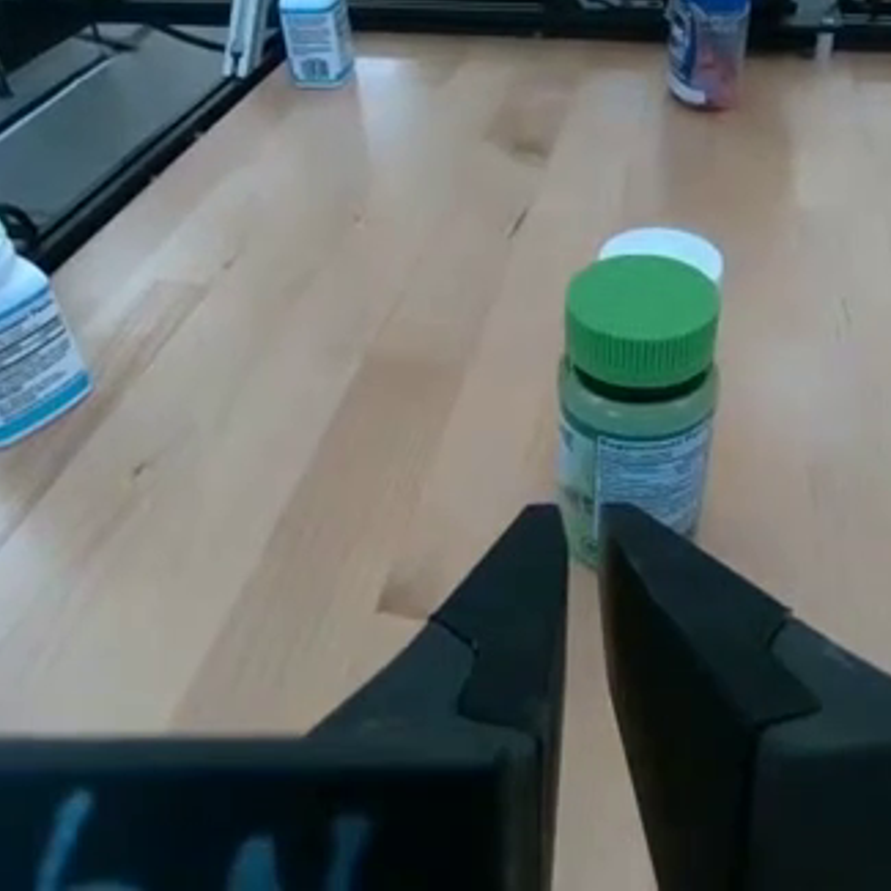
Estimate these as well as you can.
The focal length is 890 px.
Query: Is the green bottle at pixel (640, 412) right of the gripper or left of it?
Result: right
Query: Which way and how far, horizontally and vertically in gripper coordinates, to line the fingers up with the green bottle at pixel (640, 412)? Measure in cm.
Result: 2.5 centimetres right, 3.7 centimetres down
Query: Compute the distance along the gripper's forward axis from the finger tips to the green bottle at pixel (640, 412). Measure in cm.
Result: 13.5 centimetres
